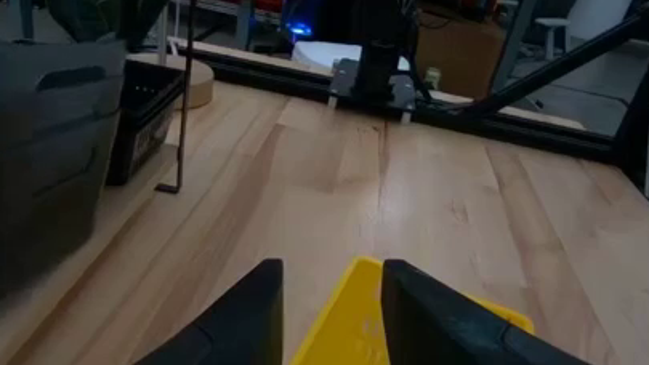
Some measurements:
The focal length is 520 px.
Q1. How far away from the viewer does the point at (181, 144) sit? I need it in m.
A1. Roughly 0.451m from the viewpoint.

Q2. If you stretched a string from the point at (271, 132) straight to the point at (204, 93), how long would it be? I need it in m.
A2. Estimated: 0.111m.

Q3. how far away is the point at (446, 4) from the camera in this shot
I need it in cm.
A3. 283.4cm from the camera.

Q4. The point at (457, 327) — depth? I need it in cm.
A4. I'd say 7.5cm.

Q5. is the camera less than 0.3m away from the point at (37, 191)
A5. Yes.

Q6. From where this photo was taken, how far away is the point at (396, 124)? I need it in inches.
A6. Around 31.0in.

